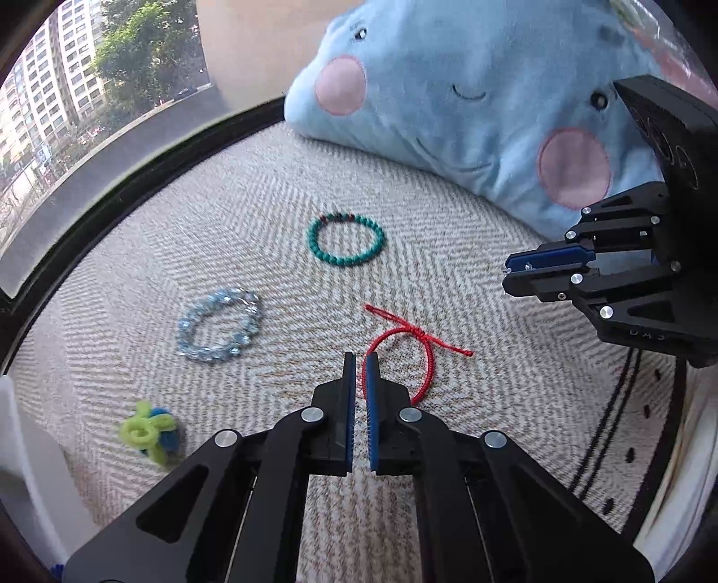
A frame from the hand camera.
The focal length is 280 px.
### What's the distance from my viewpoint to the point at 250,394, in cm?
Close to 15.1 centimeters.

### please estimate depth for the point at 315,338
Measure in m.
0.173 meters from the camera.

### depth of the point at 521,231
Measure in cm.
The point at 521,231 sits about 23.1 centimeters away.

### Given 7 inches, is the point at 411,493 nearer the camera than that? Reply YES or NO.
YES

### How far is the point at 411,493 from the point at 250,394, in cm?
11.0 centimeters

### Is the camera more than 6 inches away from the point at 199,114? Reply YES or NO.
YES

